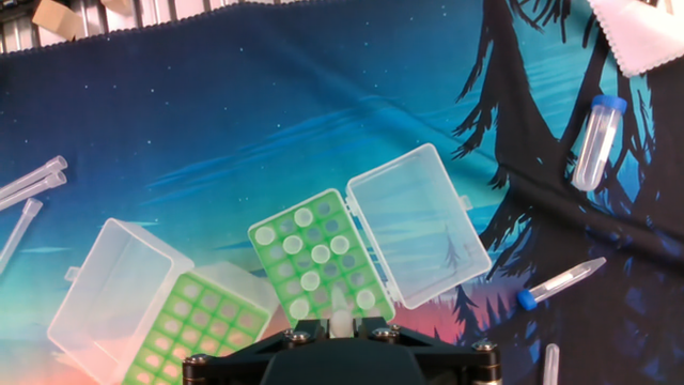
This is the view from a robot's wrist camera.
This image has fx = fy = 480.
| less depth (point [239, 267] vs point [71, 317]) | point [71, 317] |
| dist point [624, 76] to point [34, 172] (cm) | 67.7 |
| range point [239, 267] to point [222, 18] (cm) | 28.4 |
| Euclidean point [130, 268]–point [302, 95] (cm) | 27.5 |
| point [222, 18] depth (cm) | 55.3 |
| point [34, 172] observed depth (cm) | 54.8 |
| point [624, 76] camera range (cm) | 54.8 |
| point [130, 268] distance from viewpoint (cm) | 54.6 |
